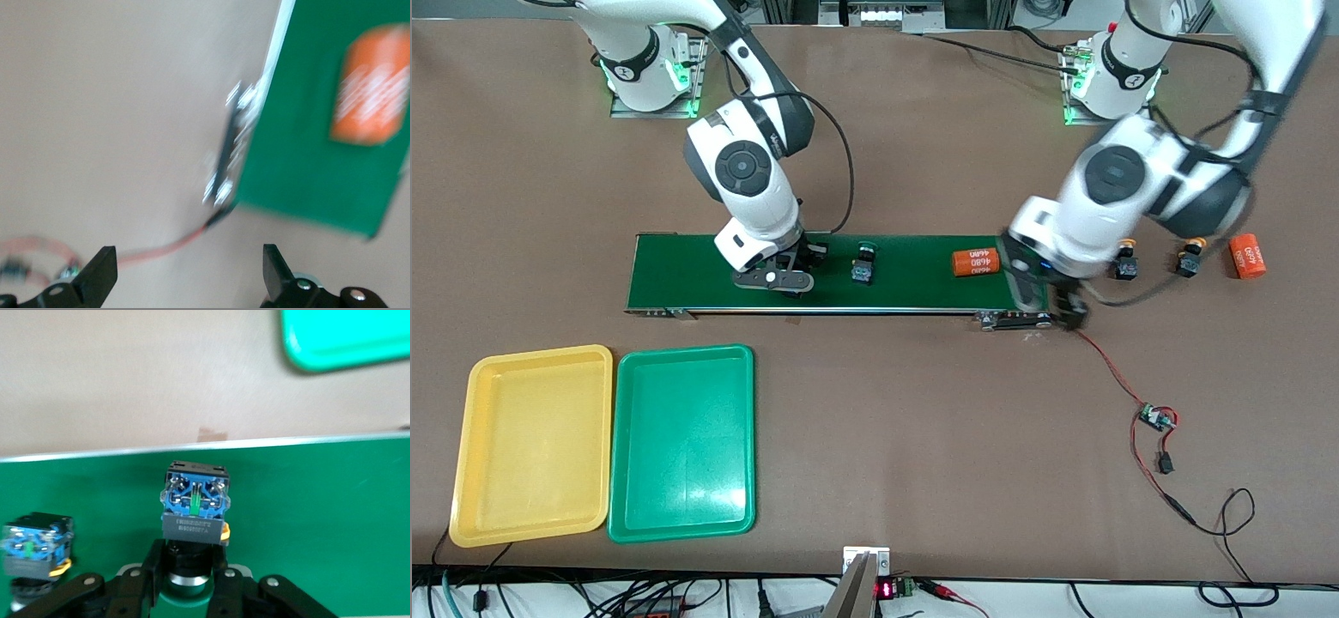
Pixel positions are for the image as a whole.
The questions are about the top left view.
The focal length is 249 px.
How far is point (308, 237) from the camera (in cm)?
32.6
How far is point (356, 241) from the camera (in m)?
0.323
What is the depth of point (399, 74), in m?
0.212
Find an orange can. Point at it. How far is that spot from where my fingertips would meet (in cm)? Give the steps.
Where the fingertips would meet: pixel (191, 250), depth ≈ 16.4 cm
Orange can: pixel (370, 93), depth ≈ 21.6 cm
Ahead = object depth - fingertip depth = 21.6 - 16.4 = 5.2 cm
Right of the fingertips ≈ 15.4 cm
Down from the fingertips ≈ -11.8 cm
Straight-line distance = sqrt(ahead^2 + right^2 + down^2) = sqrt(5.2^2 + 15.4^2 + (-11.8)^2) = 20.1 cm
